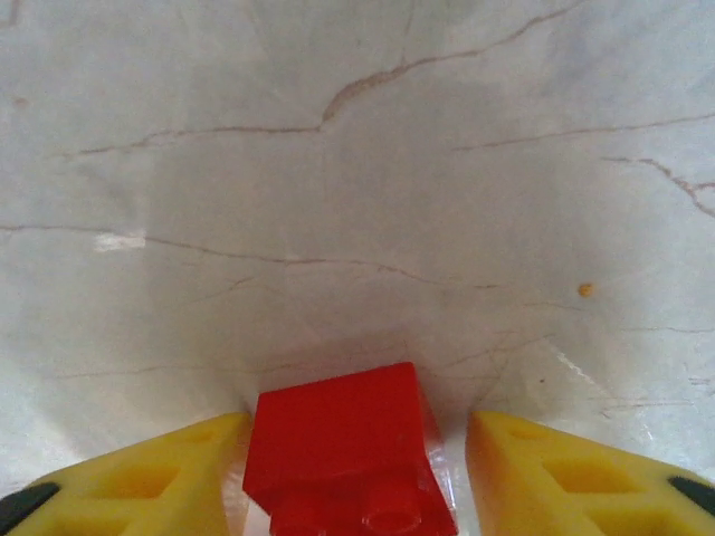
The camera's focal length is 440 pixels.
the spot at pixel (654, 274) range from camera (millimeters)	69
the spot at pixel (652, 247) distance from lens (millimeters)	65
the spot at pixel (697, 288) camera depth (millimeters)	71
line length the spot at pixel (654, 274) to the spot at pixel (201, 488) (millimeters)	77
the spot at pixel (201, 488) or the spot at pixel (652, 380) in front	spot at pixel (201, 488)
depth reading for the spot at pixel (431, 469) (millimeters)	70
